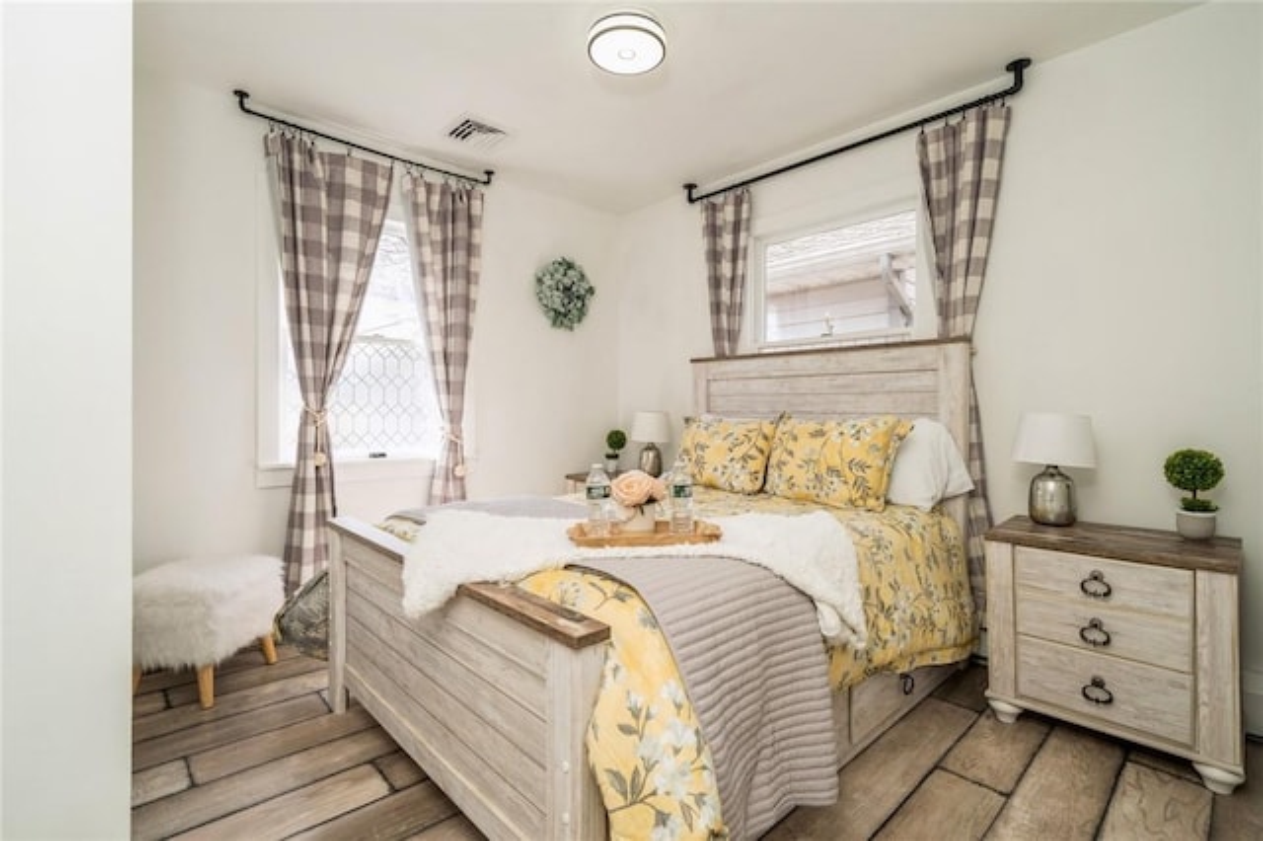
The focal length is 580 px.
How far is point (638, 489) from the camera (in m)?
1.70
